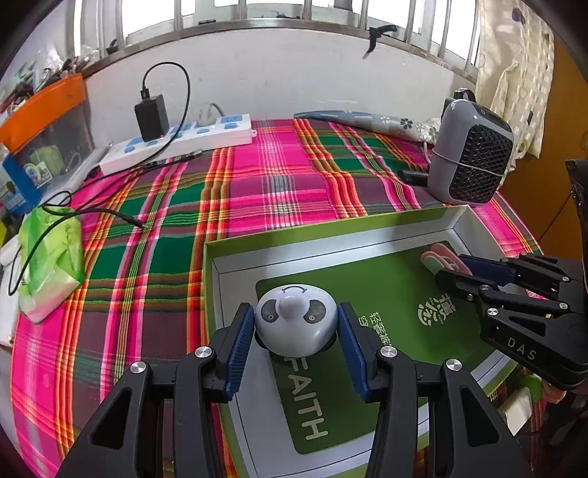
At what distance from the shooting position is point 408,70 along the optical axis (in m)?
0.40

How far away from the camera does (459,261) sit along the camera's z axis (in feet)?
0.49

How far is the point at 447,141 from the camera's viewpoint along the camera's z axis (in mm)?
177

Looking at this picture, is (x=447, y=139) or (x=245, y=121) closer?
(x=447, y=139)

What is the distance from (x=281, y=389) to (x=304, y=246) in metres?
0.10

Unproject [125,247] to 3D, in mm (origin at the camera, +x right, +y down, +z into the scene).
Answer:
(-157, -2, 170)

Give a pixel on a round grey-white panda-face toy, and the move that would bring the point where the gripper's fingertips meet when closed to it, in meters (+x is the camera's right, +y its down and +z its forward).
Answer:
(296,320), offset (0.002, -0.001, -0.024)

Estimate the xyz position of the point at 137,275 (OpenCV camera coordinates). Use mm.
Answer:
(-126, 21, 152)

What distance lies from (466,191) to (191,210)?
0.30 metres

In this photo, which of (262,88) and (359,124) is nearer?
(359,124)

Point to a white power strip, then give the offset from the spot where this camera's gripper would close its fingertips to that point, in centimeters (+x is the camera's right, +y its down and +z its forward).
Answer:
[183, 140], offset (-15.2, -18.8, 13.2)

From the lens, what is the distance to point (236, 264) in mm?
153

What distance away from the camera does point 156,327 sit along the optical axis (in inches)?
5.08

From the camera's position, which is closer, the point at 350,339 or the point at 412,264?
the point at 350,339

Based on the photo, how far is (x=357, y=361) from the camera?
76mm

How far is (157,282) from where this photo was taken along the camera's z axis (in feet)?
0.49

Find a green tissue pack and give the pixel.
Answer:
(52, 257)

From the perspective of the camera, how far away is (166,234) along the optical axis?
0.588 ft

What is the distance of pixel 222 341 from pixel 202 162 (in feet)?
0.81

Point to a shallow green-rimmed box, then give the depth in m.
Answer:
(330,224), 0.148 m

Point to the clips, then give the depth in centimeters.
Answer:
(439,253), 16.1 centimeters

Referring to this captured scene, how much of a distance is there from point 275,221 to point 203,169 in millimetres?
128
